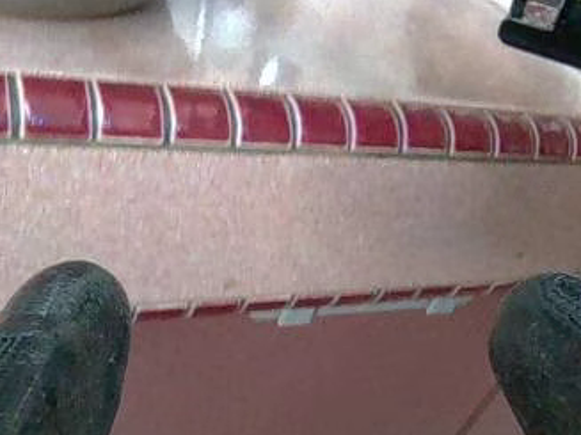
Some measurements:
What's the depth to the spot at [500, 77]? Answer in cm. 28.1 centimetres
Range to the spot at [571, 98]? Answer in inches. 11.4 inches
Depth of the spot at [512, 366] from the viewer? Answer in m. 0.098 metres
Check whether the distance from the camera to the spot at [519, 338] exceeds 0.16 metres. no
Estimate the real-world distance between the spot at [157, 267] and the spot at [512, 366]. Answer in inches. 5.6 inches
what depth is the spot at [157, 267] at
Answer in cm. 22.0 centimetres
